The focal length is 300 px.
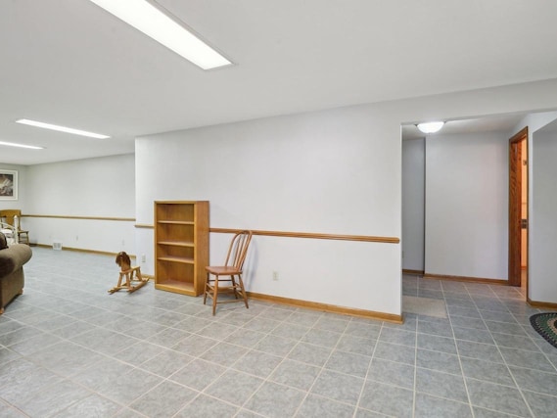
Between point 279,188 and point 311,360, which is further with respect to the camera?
point 279,188

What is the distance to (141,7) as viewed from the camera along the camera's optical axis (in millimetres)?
1632

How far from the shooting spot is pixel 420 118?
3.09 m

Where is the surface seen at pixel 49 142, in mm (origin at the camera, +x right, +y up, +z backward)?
(-4095, 1187, -5365)

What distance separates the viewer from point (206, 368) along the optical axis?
2.31 metres

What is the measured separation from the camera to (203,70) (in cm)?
246

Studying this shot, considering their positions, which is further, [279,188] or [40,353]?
[279,188]

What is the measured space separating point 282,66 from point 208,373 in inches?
94.8

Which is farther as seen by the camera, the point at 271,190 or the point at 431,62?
the point at 271,190

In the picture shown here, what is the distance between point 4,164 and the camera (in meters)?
8.08

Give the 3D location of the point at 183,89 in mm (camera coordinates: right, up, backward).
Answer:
(-907, 1138, -2883)

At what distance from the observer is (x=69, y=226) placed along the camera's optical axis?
779 centimetres

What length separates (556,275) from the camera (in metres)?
3.57

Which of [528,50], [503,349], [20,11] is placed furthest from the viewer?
[503,349]

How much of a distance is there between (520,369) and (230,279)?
3029mm

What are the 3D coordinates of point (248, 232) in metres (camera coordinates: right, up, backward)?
(-0.40, -0.31, -3.96)

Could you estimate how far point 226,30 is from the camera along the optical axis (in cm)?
186

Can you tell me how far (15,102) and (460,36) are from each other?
163 inches

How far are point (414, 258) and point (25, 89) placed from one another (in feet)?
18.7

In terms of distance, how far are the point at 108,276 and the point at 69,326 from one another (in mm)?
2196

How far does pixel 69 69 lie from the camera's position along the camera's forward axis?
238cm

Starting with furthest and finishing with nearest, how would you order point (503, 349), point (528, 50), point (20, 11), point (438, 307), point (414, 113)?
point (438, 307) > point (414, 113) > point (503, 349) > point (528, 50) > point (20, 11)

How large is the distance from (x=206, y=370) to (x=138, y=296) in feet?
7.45
